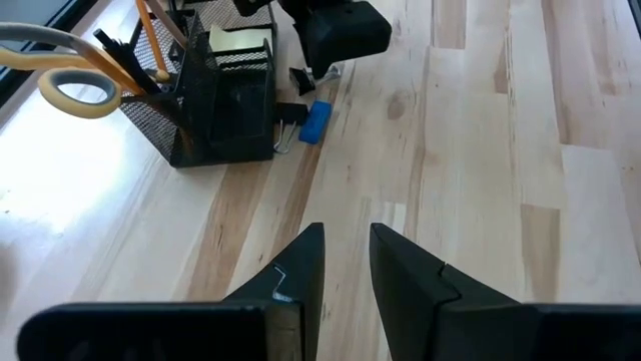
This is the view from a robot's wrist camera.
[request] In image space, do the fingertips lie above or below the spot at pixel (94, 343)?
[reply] above
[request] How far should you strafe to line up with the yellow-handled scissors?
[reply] 6.5in left
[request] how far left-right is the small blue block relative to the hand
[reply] 0.8in left
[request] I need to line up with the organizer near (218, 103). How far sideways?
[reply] 4.6in left
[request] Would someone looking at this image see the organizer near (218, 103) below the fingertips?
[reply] no
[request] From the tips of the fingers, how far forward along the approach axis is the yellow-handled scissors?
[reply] 5.0in
